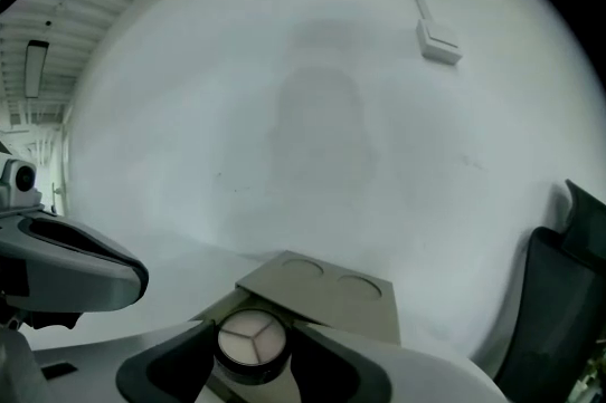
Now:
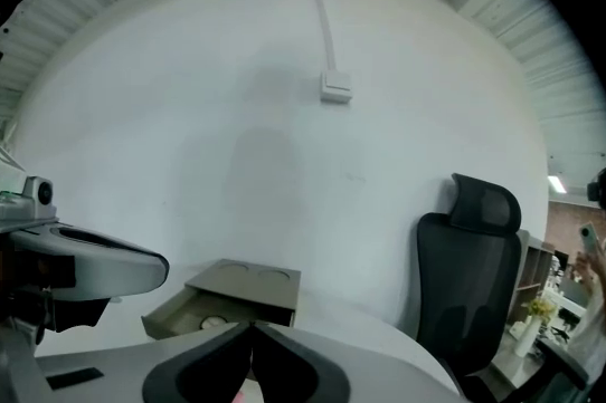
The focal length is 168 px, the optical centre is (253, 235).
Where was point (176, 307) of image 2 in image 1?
[221, 313]
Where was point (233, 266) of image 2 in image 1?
[303, 263]
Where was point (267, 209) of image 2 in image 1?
[358, 190]
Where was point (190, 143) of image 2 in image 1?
[257, 102]
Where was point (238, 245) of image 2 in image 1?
[311, 235]
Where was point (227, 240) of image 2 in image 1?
[297, 228]
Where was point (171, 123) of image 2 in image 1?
[233, 81]
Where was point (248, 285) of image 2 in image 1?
[329, 296]
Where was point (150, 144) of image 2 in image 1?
[207, 107]
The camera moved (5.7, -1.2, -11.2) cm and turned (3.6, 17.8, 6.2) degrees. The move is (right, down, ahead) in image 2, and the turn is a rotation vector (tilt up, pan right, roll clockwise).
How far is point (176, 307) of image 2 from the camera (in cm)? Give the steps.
Same point in image 1: (221, 313)
Lens distortion: too large to triangulate
Depth by eye ~ 31.0 cm
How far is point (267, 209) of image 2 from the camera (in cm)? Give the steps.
Same point in image 1: (358, 190)
Lens distortion: too large to triangulate
Depth by eye ~ 46.6 cm
